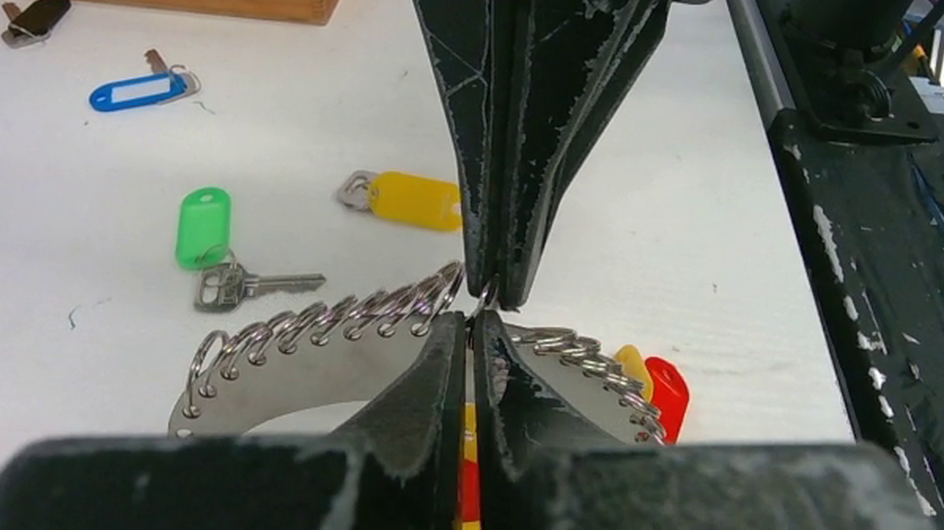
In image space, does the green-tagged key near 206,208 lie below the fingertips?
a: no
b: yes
a
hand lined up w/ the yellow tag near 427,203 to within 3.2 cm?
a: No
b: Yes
a
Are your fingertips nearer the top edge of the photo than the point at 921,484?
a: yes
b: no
a
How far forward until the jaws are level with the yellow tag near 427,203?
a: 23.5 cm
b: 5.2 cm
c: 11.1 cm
c
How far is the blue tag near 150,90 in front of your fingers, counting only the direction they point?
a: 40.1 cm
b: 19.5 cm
b
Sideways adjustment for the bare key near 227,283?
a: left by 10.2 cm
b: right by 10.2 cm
a
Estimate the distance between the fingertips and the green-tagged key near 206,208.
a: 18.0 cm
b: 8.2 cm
a
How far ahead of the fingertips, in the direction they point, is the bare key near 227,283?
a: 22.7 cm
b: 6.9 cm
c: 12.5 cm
b
